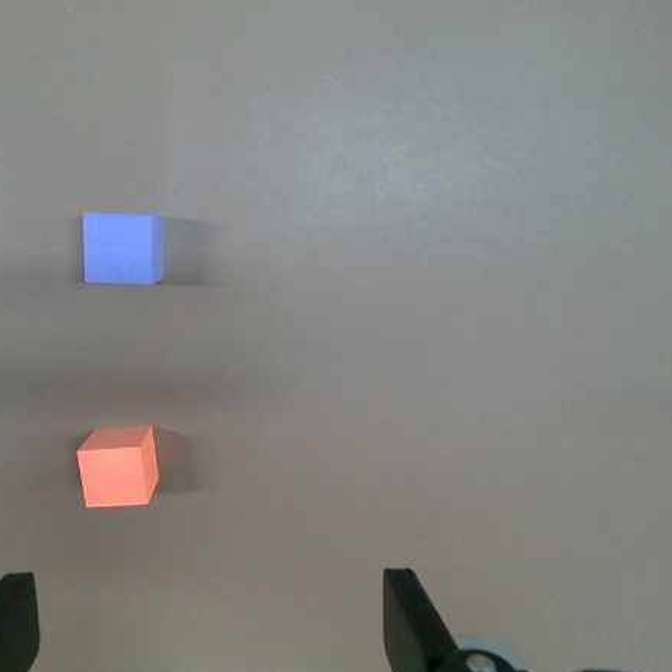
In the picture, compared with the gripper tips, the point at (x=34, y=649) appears lower.
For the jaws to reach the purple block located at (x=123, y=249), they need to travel 94 millimeters left, 120 millimeters up and 359 millimeters forward.
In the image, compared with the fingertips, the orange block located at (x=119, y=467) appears higher.
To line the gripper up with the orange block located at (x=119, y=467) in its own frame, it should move 110 millimeters left and 83 millimeters down.
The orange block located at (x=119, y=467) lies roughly 414 millimeters from the fingertips.
